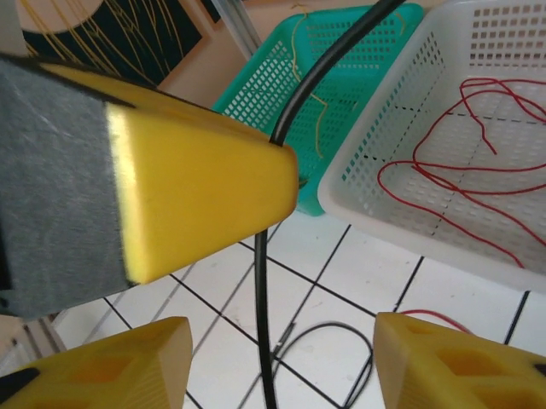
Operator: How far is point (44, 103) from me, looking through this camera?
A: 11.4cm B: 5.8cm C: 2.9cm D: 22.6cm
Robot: B
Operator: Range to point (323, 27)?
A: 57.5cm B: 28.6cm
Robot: A
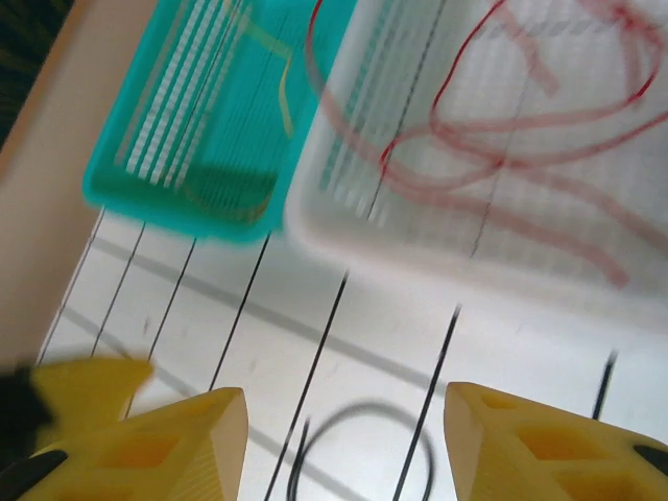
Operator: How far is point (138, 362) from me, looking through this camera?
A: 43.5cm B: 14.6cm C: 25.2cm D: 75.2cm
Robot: C
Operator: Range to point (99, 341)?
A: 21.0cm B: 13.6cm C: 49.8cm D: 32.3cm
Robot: C
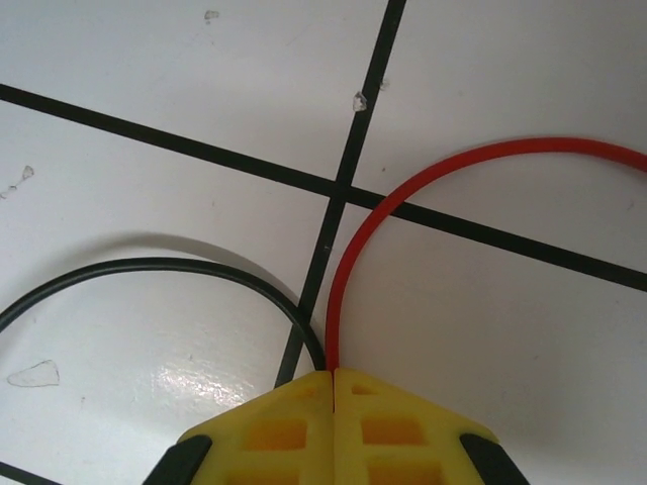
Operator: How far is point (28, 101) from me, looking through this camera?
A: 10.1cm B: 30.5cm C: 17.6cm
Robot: A
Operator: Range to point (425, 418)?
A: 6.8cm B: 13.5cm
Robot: A
